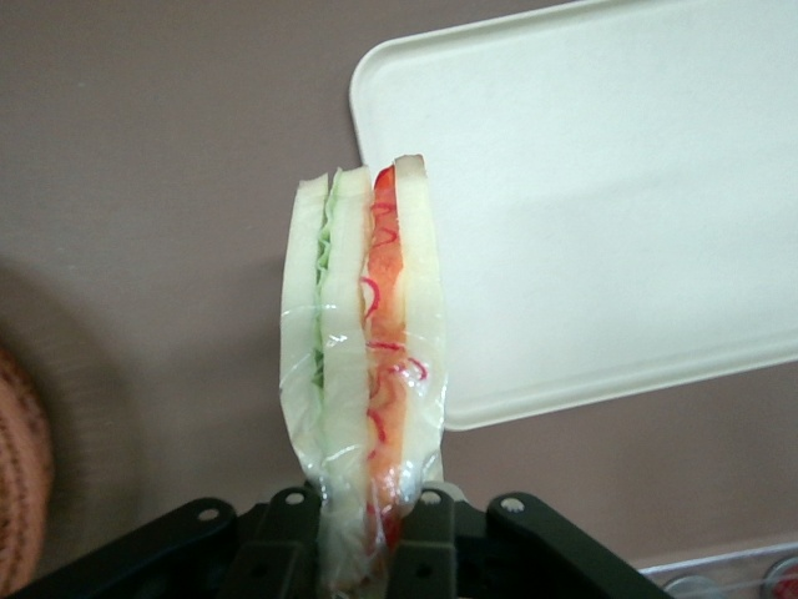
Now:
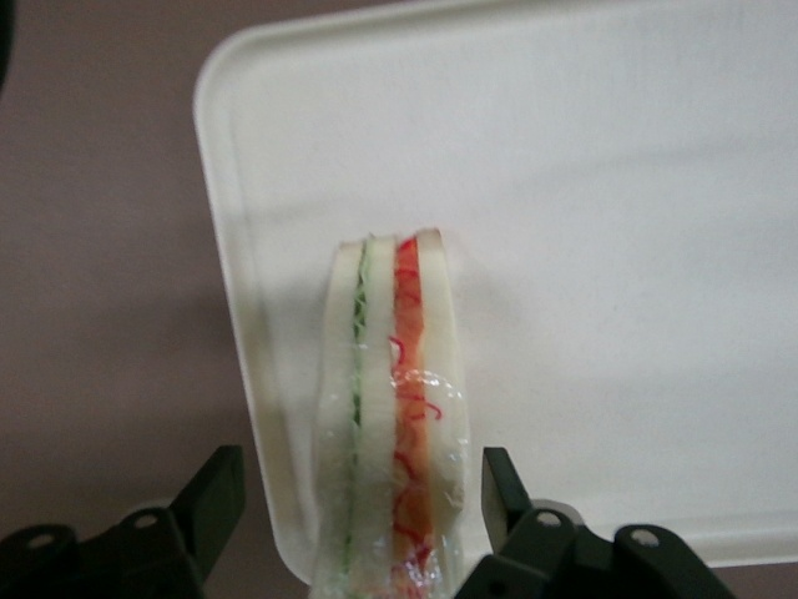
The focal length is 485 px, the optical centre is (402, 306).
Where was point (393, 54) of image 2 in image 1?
[476, 52]
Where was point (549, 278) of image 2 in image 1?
[585, 193]
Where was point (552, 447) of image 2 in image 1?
[596, 308]
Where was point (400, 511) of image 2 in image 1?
moved
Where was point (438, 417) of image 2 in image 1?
moved
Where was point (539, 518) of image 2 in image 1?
on the gripper
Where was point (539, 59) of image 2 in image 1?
[569, 50]
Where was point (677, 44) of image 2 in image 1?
[653, 36]
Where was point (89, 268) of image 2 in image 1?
[269, 212]
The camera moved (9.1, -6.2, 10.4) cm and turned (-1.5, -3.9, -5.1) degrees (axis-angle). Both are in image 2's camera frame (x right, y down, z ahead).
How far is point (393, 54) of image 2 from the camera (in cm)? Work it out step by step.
In image 1: (476, 52)
Lens distortion: small
With the camera's turn undone = (476, 52) rotated by (1.5, 3.9, 5.1) degrees = (535, 41)
Disparity in x = 535 − 393 = 142 px
Pixels from centre = 535 − 402 = 133 px
Depth = (focal length × move right − pixels from centre × move ahead) / disparity = (485 × 9.1 − 133 × 10.4) / 142 = (4413.5 − 1383.2) / 142 = 3030.3 / 142 = 21.3 cm
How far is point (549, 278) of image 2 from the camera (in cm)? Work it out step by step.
In image 1: (585, 193)
Lens distortion: small
With the camera's turn undone = (585, 193) rotated by (1.5, 3.9, 5.1) degrees = (635, 195)
Disparity in x = 635 − 549 = 86 px
Pixels from centre = 635 − 402 = 233 px
Depth = (focal length × move right − pixels from centre × move ahead) / disparity = (485 × 9.1 − 233 × 10.4) / 86 = (4413.5 − 2423.2) / 86 = 1990.3 / 86 = 23.1 cm
